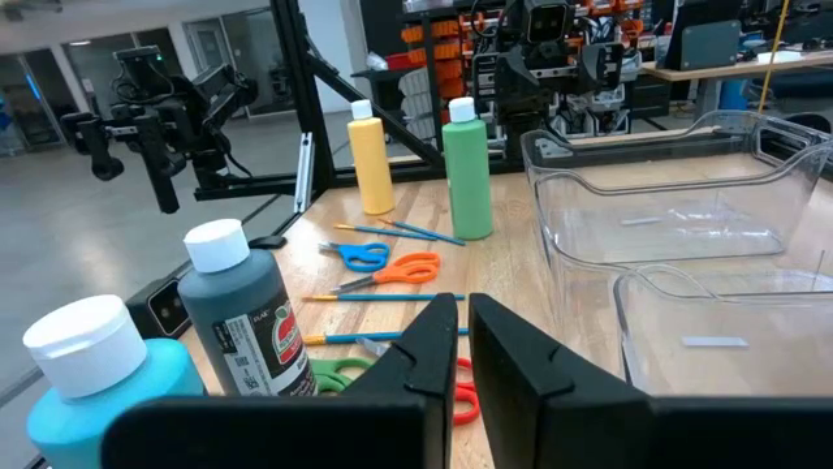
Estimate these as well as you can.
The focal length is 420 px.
<question>If you faced the camera, which of your ears, right or left, would be farther from the dark bottle at (232,292)?</question>
<answer>Left</answer>
<question>With pixel rows counted downward from the top edge, which has the larger row number, the dark bottle at (232,292) or the light blue bottle at (111,370)?</question>
<answer>The light blue bottle</answer>
<question>Suppose the camera were aimed squarely at the green scissors. Which way, left or right, should it pan to center the light blue bottle at (111,370)?</question>
<answer>Left</answer>
<question>If the arm drove the camera straight at either of the green scissors or the dark bottle at (232,292) at the same speed, which would leave less time to stop before impact?</question>
<answer>The dark bottle</answer>
<question>In a depth visualization where nearer surfaces are drawn brighter, which would appear darker, the light blue bottle at (111,370) or the green scissors?</question>
<answer>The green scissors</answer>
<question>If this photo were flipped upside down, would the green scissors appear below the green paint bottle at (464,132)?</question>
<answer>No</answer>
